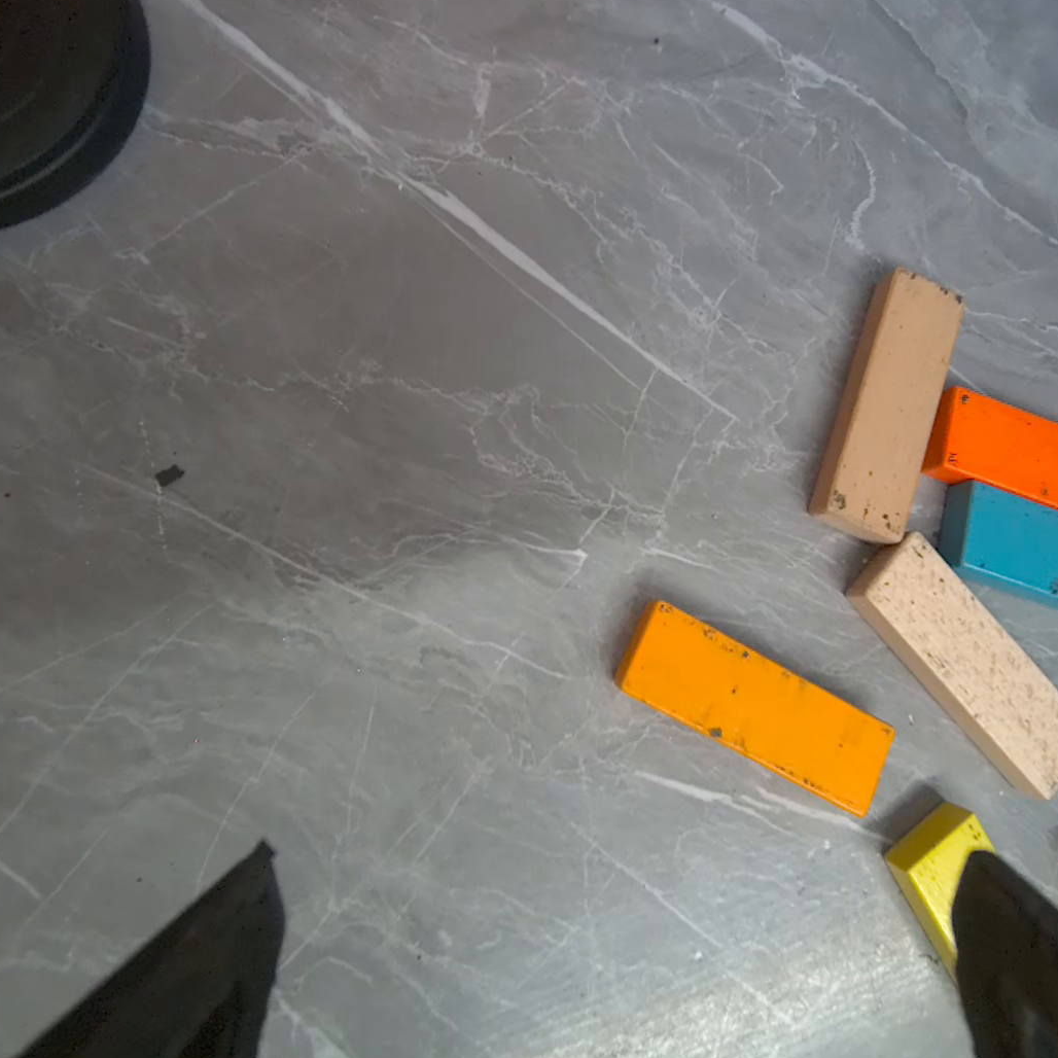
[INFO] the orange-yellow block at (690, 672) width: 2.7 centimeters
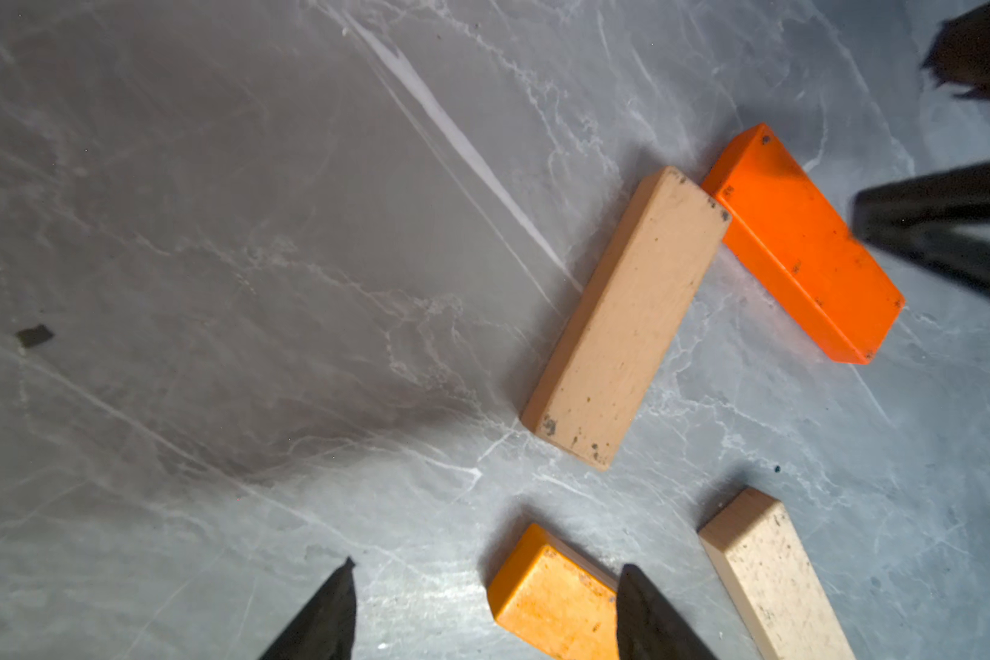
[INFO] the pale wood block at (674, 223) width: 3.2 centimeters
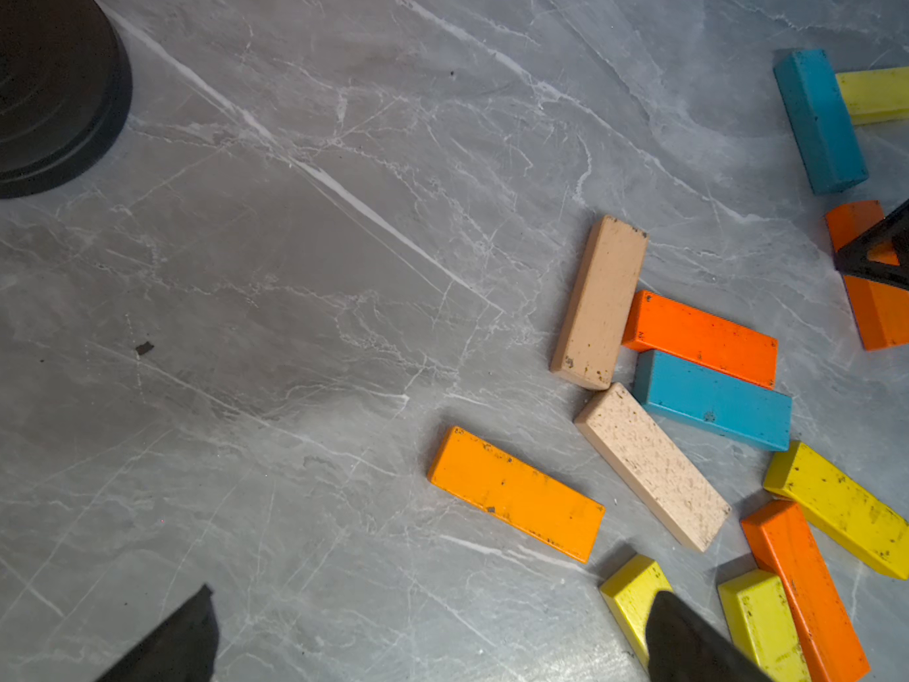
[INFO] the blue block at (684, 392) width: 3.1 centimeters
